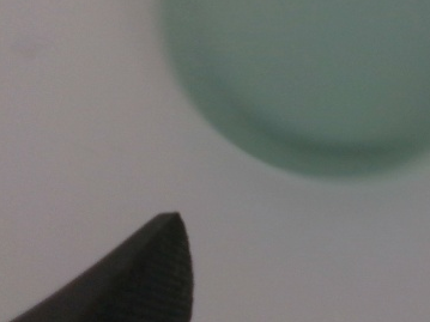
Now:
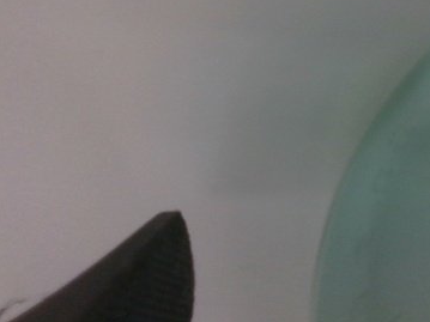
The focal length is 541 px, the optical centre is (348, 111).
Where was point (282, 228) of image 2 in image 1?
[161, 24]
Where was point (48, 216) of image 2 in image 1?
[49, 27]
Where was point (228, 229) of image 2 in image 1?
[135, 27]
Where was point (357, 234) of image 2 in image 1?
[199, 24]
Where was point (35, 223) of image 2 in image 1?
[43, 30]
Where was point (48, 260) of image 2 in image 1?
[49, 46]
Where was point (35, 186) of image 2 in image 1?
[43, 14]
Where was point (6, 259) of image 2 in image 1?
[29, 47]
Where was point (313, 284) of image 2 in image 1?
[178, 48]
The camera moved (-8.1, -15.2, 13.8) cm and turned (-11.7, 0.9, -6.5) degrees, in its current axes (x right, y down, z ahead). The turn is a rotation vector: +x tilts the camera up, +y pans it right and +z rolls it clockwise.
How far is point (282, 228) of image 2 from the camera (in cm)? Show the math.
In image 1: (161, 24)
Lens distortion: small
With the camera's turn undone = (161, 24) rotated by (11.7, -0.9, 6.5) degrees = (158, -119)
Disparity in y = -119 − 228 = -347 px
Pixels from centre = -119 − 111 = -230 px
Depth = (focal length × move down − pixels from centre × move ahead) ÷ disparity = (541 × (-15.2) − (-230) × 13.8) ÷ (-347) = (-8223.2 − (-3174)) ÷ (-347) = -5049.2 ÷ (-347) = 14.6 cm
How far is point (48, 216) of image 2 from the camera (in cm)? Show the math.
In image 1: (49, 27)
Lens distortion: small
With the camera's turn undone = (49, 27) rotated by (11.7, -0.9, 6.5) degrees = (38, -130)
Disparity in y = -130 − 216 = -346 px
Pixels from centre = -130 − 111 = -241 px
Depth = (focal length × move down − pixels from centre × move ahead) ÷ disparity = (541 × (-15.2) − (-241) × 13.8) ÷ (-346) = (-8223.2 − (-3325.8)) ÷ (-346) = -4897.4 ÷ (-346) = 14.2 cm
